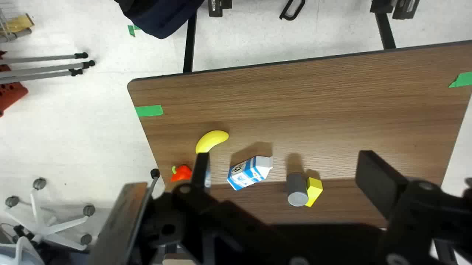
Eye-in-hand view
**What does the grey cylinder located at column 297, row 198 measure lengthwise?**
0.078 metres

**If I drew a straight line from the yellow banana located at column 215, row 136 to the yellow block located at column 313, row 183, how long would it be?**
0.243 metres

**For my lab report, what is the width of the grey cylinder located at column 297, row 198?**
0.041 metres

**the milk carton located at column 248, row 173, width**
0.054 metres

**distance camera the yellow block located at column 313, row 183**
0.601 metres

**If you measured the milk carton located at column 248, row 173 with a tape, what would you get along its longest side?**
0.107 metres

